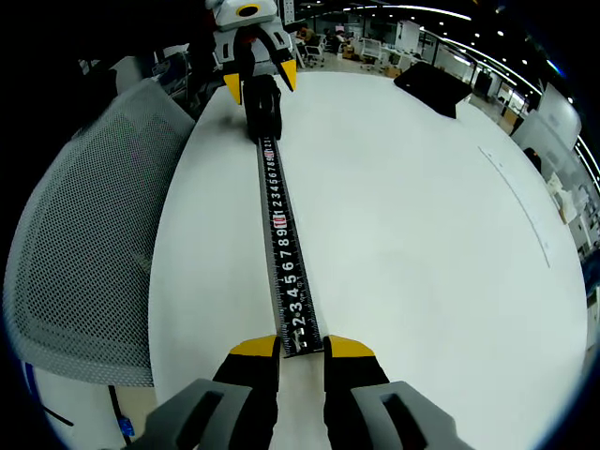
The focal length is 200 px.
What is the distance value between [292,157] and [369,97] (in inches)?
11.39

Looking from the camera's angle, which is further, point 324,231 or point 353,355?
point 324,231

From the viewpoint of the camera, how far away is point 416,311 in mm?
133

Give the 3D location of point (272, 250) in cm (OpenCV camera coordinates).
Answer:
(-2.3, 1.0, 15.4)

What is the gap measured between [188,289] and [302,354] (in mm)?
106

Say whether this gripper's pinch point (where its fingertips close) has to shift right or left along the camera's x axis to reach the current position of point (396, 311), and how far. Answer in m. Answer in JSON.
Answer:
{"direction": "right", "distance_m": 0.069}

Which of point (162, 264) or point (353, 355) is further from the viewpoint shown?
point (162, 264)

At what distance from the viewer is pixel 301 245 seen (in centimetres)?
16.3

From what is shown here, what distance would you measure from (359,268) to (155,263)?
19.0 centimetres

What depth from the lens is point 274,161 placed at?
8.25 inches

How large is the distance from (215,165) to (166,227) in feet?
0.321

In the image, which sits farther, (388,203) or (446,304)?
(388,203)

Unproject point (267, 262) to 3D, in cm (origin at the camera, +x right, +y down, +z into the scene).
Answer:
(-2.8, 1.9, 15.7)

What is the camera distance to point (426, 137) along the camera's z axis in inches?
10.24

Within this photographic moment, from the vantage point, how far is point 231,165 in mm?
219

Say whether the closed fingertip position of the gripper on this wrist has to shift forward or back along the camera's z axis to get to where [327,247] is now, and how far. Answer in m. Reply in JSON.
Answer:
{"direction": "forward", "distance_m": 0.037}

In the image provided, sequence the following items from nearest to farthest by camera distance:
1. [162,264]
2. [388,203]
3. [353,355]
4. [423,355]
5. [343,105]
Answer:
[353,355]
[423,355]
[162,264]
[388,203]
[343,105]

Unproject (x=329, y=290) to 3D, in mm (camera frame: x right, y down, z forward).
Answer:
(21, 39, 145)

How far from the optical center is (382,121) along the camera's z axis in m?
0.274

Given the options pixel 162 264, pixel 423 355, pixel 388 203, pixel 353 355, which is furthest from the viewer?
pixel 388 203

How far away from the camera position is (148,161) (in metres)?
0.210

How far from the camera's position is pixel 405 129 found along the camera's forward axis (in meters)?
0.265

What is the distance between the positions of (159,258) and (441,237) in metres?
0.281

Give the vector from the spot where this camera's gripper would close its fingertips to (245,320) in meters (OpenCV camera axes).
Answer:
(-0.046, -0.001, 0.008)

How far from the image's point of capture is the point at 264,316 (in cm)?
13.5

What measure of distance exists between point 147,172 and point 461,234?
40.5 centimetres

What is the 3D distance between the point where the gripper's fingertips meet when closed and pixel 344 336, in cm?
2.8
